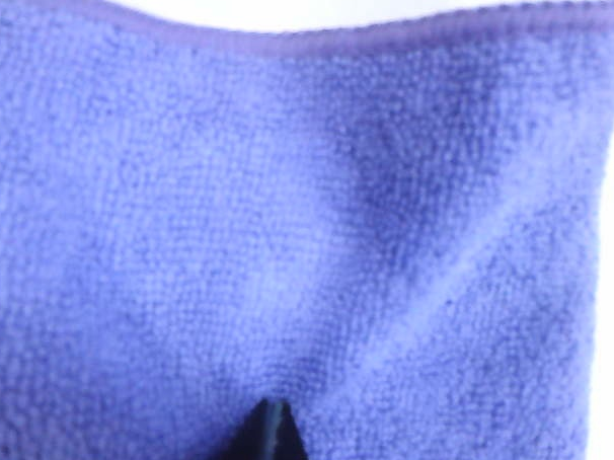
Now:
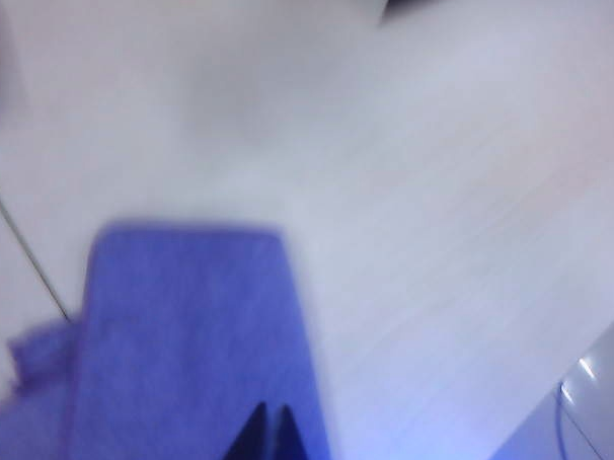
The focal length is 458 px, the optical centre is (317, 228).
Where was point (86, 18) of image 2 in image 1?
out of view
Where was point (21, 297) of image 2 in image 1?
out of view
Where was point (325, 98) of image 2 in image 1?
out of view
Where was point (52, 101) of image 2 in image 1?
out of view
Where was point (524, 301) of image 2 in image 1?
out of view
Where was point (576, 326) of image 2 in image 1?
out of view
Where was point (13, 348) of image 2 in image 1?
out of view
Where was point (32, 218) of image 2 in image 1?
out of view
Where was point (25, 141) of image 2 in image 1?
out of view
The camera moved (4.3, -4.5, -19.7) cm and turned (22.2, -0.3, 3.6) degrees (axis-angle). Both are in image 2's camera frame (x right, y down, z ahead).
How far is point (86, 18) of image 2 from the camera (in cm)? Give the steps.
Match in image 1: out of view, so can't triangulate
Depth by eye ≈ 32.4 cm
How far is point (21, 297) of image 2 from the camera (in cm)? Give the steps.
Match in image 1: out of view, so can't triangulate
Depth by eye ≈ 26.8 cm
